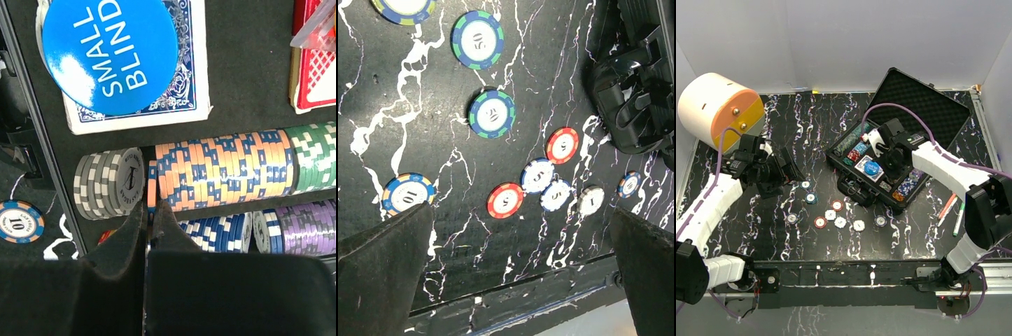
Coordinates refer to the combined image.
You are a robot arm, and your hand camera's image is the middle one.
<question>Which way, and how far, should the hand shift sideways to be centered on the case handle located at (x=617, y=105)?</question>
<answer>right 9.3 centimetres</answer>
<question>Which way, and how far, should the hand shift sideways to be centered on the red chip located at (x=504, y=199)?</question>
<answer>left 1.6 centimetres</answer>
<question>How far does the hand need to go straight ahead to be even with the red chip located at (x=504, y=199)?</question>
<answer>8.8 centimetres</answer>
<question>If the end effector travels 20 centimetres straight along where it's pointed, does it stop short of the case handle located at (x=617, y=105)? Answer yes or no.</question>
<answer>no</answer>
